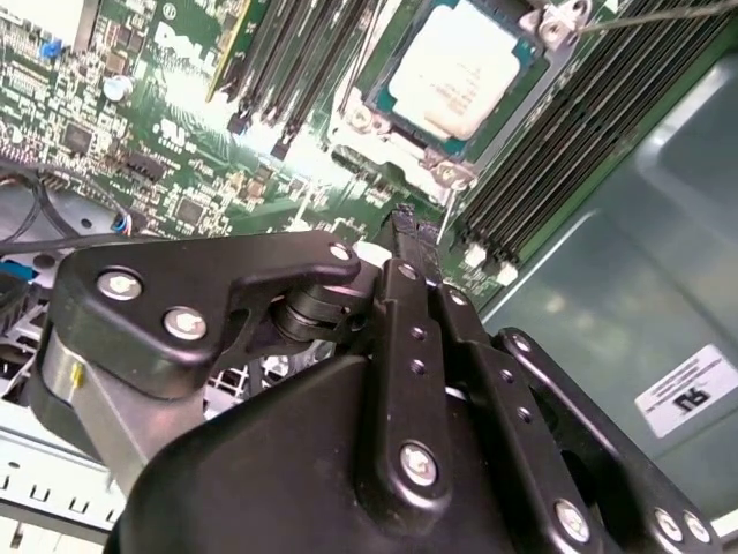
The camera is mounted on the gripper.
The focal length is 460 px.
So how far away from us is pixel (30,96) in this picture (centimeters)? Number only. 20.1
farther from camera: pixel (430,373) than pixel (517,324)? no
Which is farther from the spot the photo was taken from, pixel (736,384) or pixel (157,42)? pixel (157,42)
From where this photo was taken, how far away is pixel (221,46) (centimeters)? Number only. 18.9
